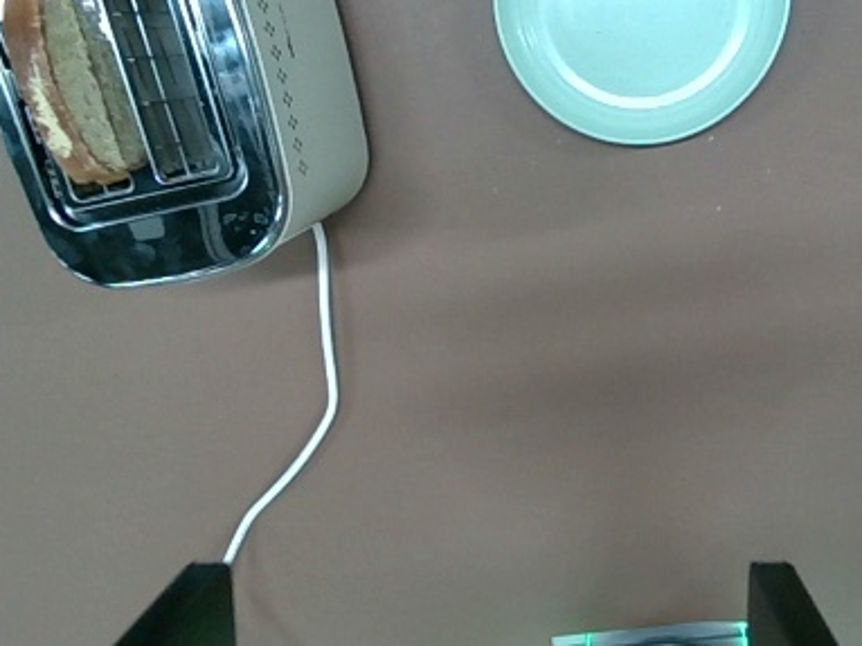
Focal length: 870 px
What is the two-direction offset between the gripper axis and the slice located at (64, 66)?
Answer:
23.3 cm left, 13.0 cm up
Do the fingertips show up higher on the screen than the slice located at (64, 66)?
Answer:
no
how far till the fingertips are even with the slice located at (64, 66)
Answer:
~28.1 cm
